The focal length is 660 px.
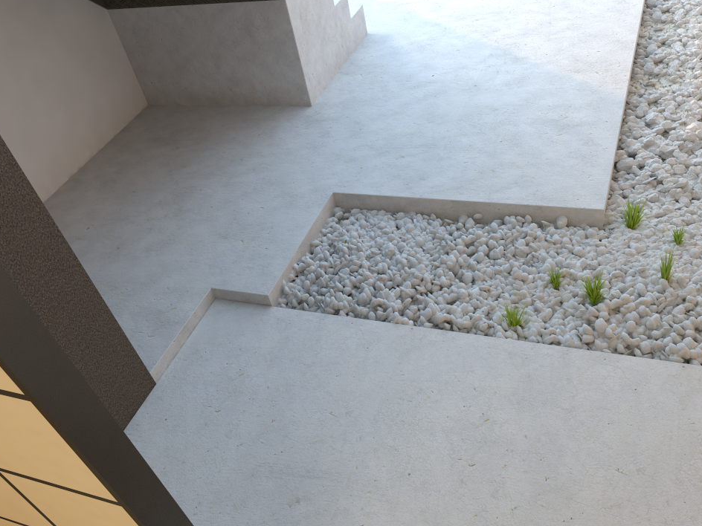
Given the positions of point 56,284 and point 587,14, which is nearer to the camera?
point 56,284

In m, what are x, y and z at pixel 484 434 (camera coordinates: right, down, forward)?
(0.42, 0.54, 2.02)

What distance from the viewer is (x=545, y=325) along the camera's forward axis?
2.37m

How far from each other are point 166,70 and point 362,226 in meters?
1.81

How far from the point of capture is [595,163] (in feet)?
9.47

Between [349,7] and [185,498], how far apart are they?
10.9 ft

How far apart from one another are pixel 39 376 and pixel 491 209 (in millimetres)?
2329

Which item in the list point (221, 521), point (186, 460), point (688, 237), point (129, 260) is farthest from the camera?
point (129, 260)

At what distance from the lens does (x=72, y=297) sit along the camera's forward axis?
2.05 metres

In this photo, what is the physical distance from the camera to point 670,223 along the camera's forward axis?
2.64 meters

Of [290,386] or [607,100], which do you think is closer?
[290,386]

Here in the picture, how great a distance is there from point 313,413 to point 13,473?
49.1 inches

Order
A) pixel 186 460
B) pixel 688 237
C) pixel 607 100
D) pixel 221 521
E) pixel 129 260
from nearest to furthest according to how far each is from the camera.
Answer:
pixel 221 521 < pixel 186 460 < pixel 688 237 < pixel 129 260 < pixel 607 100

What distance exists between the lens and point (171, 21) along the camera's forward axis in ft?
12.4

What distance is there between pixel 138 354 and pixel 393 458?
3.60ft

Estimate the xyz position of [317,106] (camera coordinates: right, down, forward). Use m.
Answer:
(-0.18, -0.87, 3.79)

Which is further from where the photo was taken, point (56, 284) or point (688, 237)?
point (688, 237)

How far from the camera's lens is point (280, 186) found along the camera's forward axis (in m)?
3.23

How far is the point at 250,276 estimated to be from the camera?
2.74 meters

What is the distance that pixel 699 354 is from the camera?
2.09 metres

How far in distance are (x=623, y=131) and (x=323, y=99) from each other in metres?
1.62

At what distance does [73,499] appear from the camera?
1.02 metres

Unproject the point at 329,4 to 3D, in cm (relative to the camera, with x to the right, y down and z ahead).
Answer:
(-12, -147, 390)
